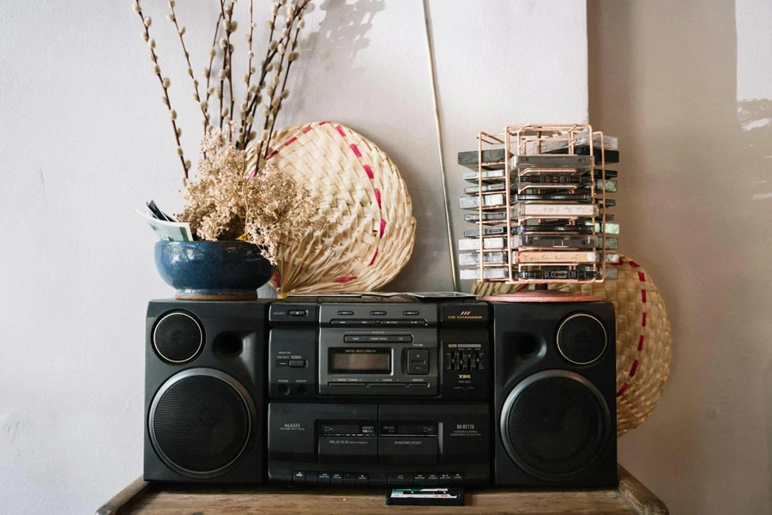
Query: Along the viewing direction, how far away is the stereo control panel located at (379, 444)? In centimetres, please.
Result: 105.4
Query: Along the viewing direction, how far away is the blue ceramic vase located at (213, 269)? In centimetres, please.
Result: 109.4
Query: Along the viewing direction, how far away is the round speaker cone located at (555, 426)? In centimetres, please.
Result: 104.5
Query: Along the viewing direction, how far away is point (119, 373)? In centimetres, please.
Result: 134.9
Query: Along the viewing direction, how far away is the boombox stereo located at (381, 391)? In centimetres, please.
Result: 106.2
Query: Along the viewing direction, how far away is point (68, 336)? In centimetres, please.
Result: 135.0
